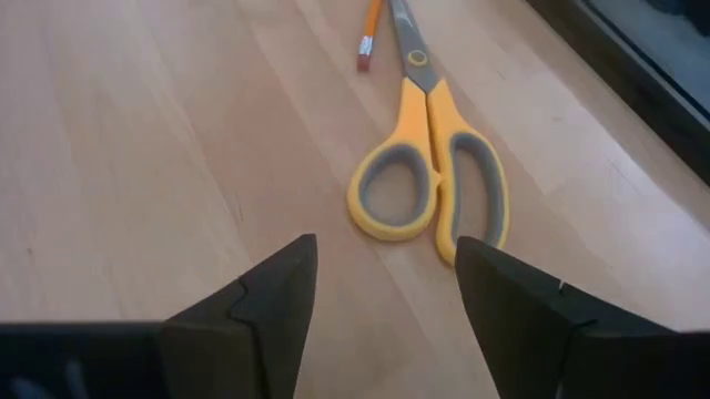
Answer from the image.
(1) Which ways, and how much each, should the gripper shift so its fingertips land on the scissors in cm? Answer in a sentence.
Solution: The gripper-frame move from the fingertips to the scissors is 2.8 cm to the right, 2.7 cm up and 8.4 cm forward.
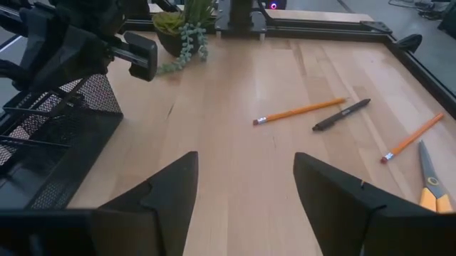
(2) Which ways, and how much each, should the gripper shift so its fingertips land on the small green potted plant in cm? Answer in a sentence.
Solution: The gripper-frame move from the fingertips to the small green potted plant is 10.2 cm to the left, 8.4 cm up and 39.4 cm forward.
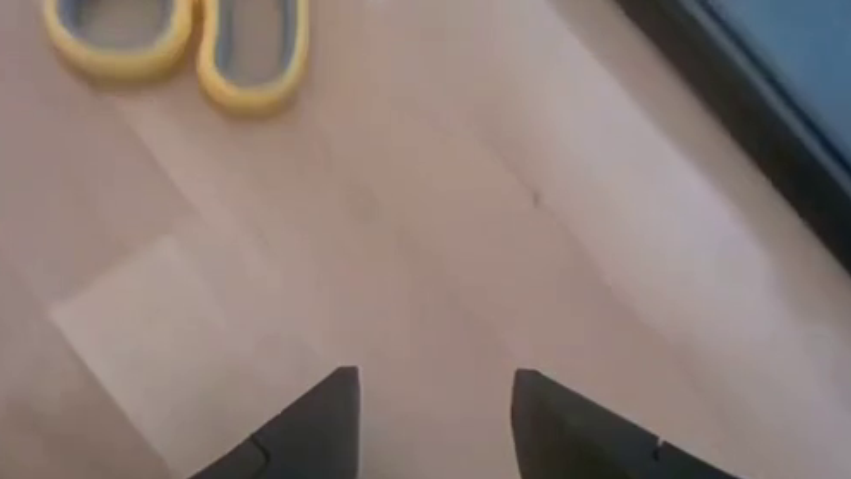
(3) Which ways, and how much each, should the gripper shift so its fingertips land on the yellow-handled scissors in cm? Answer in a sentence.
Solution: The gripper-frame move from the fingertips to the yellow-handled scissors is 8.7 cm to the left, 6.6 cm up and 7.1 cm forward.
